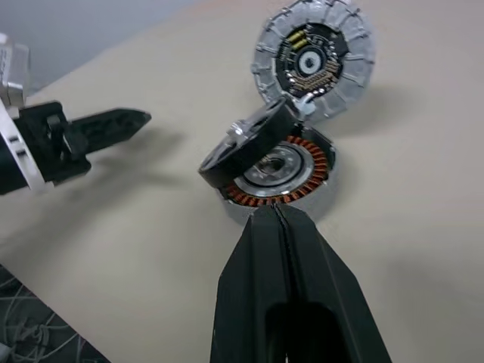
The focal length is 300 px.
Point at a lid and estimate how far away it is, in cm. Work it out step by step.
Position in the image: (314, 49)
Endpoints: (262, 32), (370, 76)
Span in the image = sqrt((370 - 262)^2 + (76 - 32)^2) = 117 px
Actual span ≈ 8.9 cm
Depth = focal length * actual span / span in the image = 300 * 8.9 / 117 = 22.8 cm
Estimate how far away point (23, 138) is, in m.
0.20
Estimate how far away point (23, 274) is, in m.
0.24
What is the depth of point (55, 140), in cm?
21.9
